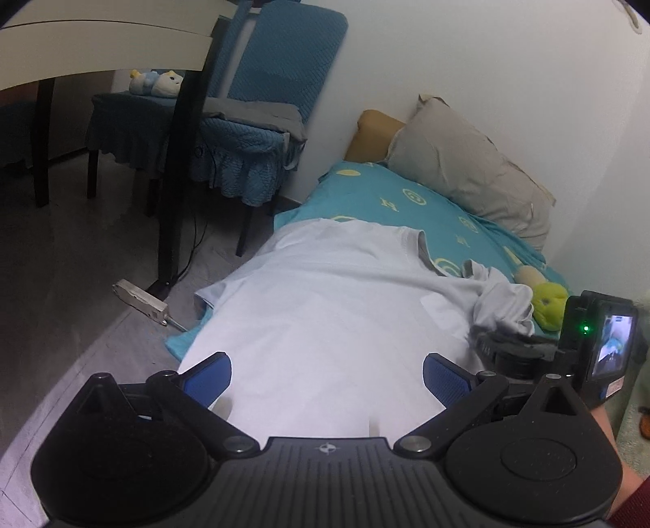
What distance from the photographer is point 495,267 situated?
2.160ft

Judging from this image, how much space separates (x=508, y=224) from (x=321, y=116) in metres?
0.812

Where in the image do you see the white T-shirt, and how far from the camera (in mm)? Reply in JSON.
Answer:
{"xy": [325, 309], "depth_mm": 298}

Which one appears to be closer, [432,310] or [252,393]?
[252,393]

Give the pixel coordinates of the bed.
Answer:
[406,195]

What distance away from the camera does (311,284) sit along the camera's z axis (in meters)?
0.323

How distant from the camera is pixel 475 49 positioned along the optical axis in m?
0.799

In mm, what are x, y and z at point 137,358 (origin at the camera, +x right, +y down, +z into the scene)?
(-428, 169, 568)

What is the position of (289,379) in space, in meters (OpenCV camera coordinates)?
(-0.030, 0.074, 0.224)

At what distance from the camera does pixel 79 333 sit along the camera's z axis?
53.2cm

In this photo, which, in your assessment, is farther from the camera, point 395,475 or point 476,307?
point 476,307

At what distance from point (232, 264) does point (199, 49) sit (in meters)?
0.661

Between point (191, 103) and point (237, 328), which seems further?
point (191, 103)

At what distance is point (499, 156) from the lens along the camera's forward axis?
0.904 m

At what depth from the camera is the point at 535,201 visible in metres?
0.900

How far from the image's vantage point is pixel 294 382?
223 millimetres

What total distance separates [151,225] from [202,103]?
1.889ft

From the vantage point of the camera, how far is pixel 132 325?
0.623 metres

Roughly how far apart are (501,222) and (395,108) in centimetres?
57.9
